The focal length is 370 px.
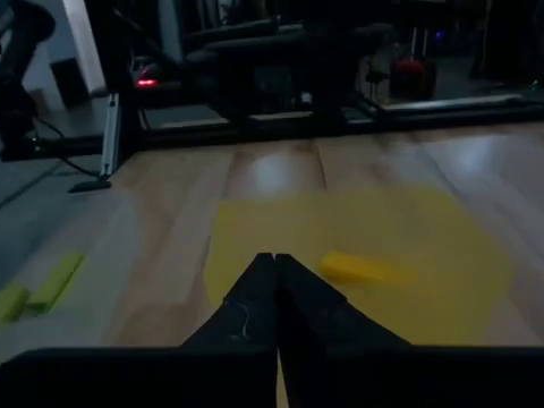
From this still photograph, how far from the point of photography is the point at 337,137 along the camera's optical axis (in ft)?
2.134

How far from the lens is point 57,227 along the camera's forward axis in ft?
1.415

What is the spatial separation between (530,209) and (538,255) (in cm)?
8.6

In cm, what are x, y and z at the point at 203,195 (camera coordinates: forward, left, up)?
(48.3, 9.2, 1.1)

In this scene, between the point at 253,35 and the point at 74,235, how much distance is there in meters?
0.723

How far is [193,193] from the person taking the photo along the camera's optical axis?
493mm

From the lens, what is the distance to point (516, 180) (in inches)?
18.12

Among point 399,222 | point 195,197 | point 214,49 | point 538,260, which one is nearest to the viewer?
point 538,260

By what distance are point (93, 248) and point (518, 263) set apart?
40.7cm

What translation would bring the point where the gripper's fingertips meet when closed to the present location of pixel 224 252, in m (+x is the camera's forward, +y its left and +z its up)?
(0.257, 0.048, -0.029)

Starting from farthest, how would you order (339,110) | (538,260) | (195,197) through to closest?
1. (339,110)
2. (195,197)
3. (538,260)

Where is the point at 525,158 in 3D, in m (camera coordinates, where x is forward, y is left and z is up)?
(0.514, -0.333, 0.060)

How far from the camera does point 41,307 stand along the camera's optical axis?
0.302 metres

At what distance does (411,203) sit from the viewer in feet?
1.403

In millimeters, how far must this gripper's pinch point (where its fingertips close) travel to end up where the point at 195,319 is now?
202

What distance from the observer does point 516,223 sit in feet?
1.248

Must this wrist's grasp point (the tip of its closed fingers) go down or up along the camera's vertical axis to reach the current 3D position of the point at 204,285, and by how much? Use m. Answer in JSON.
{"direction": "down", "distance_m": 0.053}

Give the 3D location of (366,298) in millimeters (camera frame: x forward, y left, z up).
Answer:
(292, -72, -73)

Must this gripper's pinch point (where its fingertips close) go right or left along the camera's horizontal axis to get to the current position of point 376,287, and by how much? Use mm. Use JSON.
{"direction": "right", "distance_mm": 82}

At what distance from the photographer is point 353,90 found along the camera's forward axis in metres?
0.641

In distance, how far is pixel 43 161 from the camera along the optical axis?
2.251 ft

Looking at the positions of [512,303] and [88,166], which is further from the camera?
[88,166]

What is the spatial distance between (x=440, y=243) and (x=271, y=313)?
330mm

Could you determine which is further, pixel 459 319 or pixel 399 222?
pixel 399 222

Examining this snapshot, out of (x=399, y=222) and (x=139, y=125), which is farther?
(x=139, y=125)

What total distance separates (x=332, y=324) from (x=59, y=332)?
291 millimetres

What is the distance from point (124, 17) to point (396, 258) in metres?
0.536
